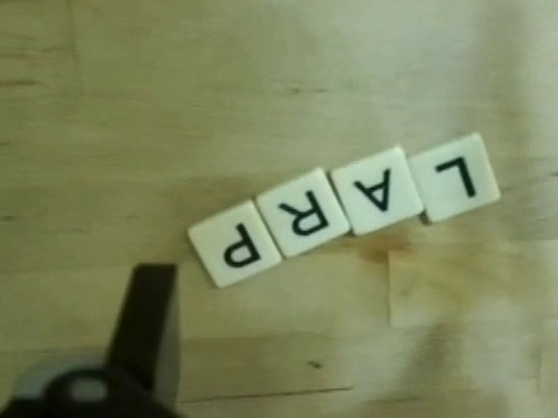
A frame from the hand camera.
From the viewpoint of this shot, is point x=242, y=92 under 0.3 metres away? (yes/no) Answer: yes
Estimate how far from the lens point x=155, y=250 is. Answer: about 0.241 metres
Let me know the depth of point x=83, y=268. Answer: about 0.242 metres
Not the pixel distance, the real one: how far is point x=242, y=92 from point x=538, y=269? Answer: about 0.091 metres
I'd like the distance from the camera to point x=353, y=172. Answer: about 0.232 metres
